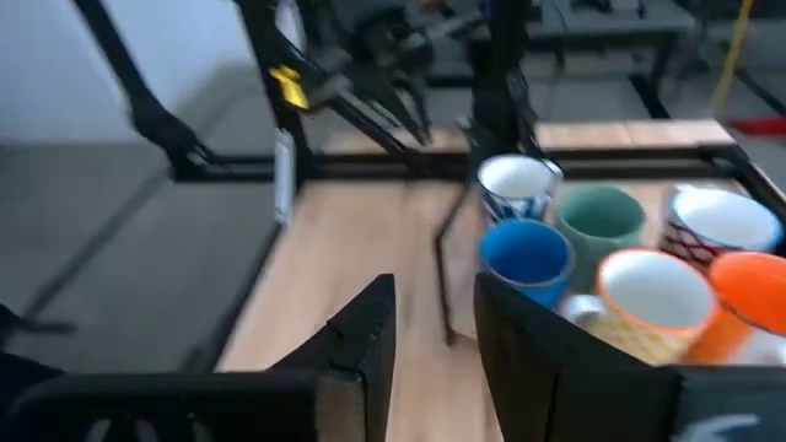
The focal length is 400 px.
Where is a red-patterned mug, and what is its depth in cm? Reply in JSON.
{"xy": [719, 221], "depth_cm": 37.3}
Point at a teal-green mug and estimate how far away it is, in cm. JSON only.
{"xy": [602, 215], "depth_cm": 44.9}
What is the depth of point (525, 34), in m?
0.532
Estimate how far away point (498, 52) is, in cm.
53.7
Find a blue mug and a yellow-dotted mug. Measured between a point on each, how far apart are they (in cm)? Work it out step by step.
Blue mug: at (528, 257), depth ≈ 42.5 cm
Yellow-dotted mug: at (647, 313), depth ≈ 32.9 cm
Offset in the image plane ≈ 7.9 cm
Depth offset = 42.5 - 32.9 = 9.6 cm
Total distance = √(offset in the image plane² + depth offset²) = √(7.9² + 9.6²) = 12.4 cm
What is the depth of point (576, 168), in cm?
67.4
